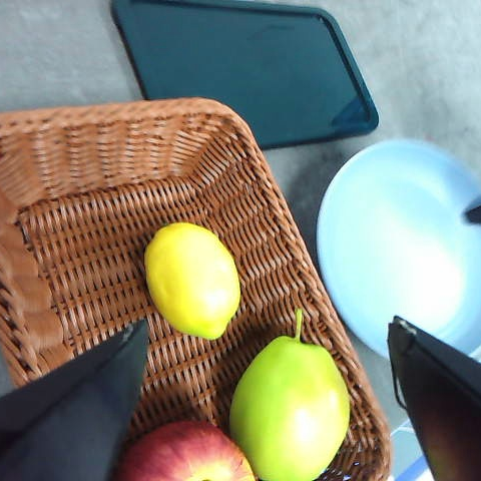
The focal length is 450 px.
Depth aside, aligning with the flat black tray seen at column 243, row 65 needs a move of 2.6 cm to the left and 7.6 cm up.
The distance separating the brown wicker basket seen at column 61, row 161 from the fingertips is 22.0 cm.
Looking through the camera, the plate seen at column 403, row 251 is about 47.3 cm away.
Centering the claw on the large green pear means moving it 1.2 cm to the right and 11.1 cm down.
Compared with the jaws, the red-yellow apple is off to the left.
